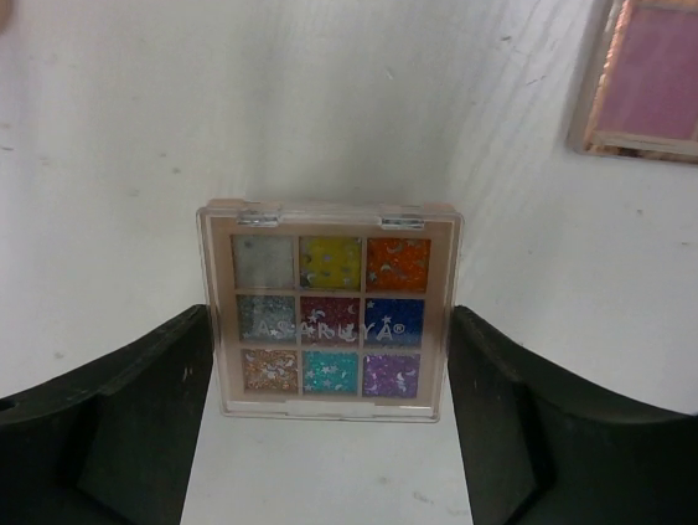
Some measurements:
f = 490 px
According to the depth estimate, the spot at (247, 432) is two hundred thirty-five millimetres from the camera.
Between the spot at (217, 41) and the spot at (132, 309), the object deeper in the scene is the spot at (132, 309).
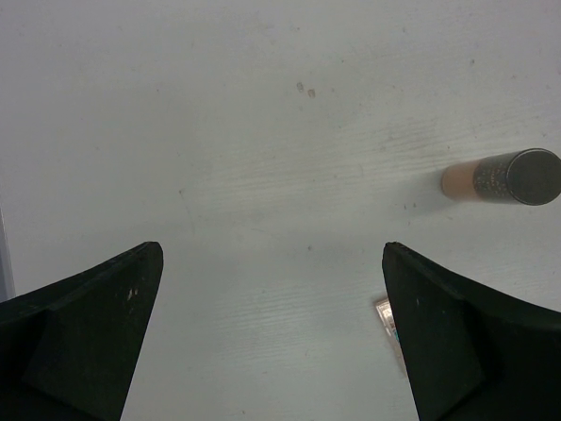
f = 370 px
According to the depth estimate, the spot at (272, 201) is three hundred nineteen millimetres from the camera.
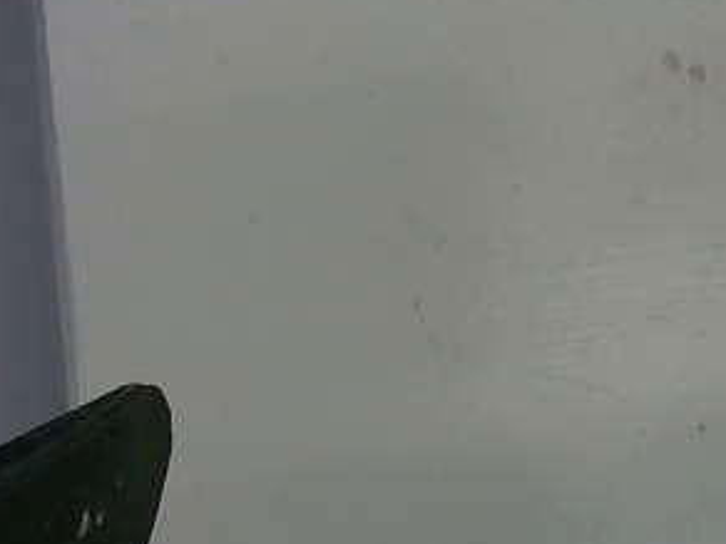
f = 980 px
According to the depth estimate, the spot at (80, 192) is four hundred eighty-eight millimetres from the camera.
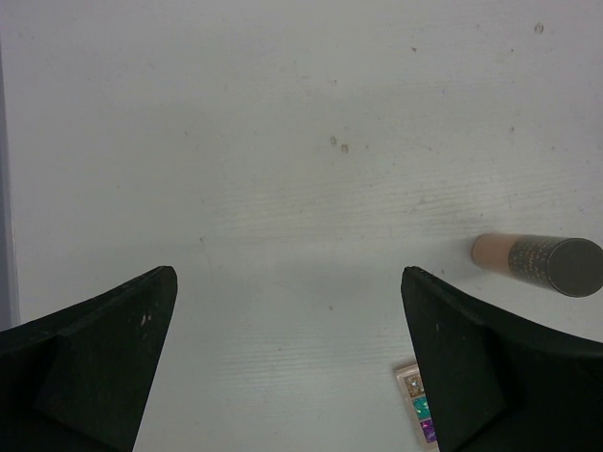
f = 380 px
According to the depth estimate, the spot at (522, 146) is two hundred ninety-seven millimetres from the camera.
